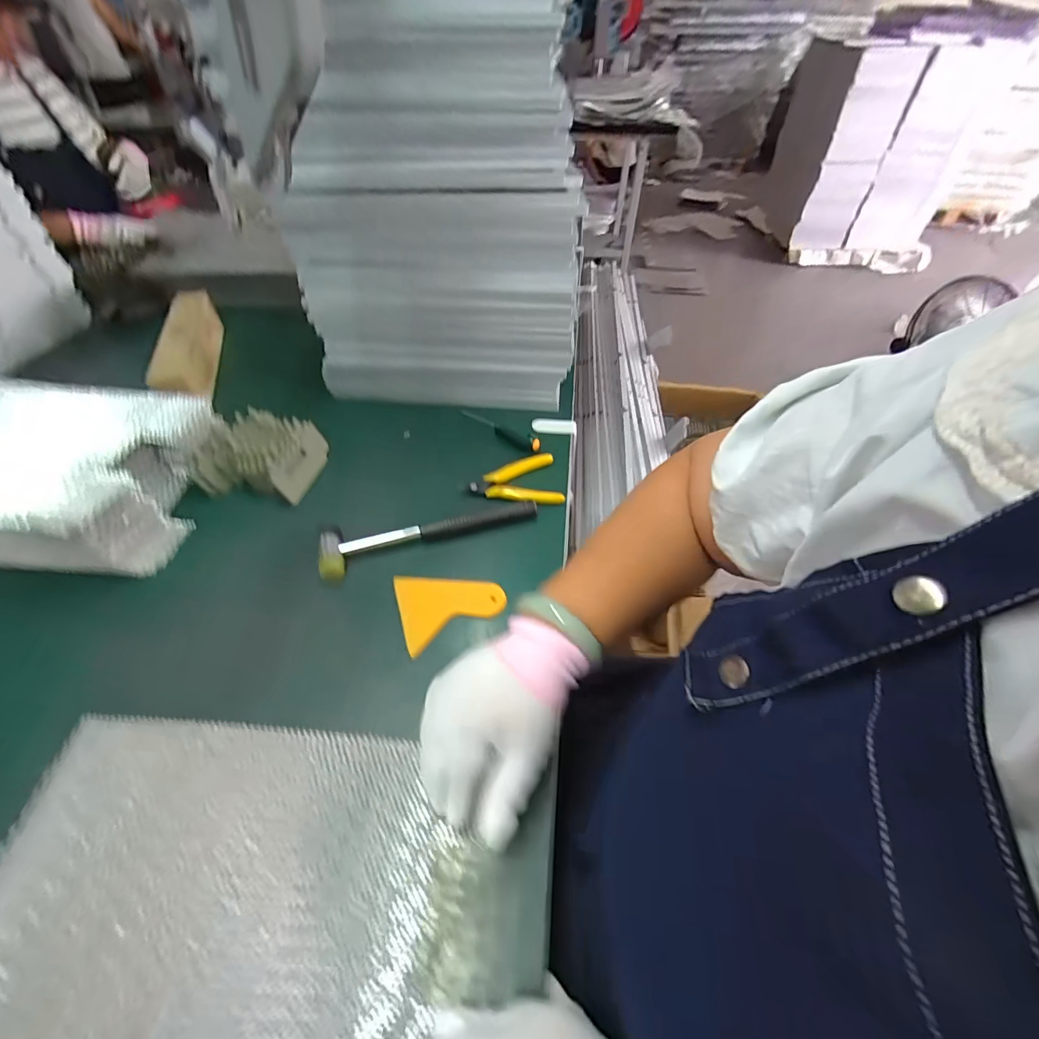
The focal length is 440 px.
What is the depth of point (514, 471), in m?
0.53
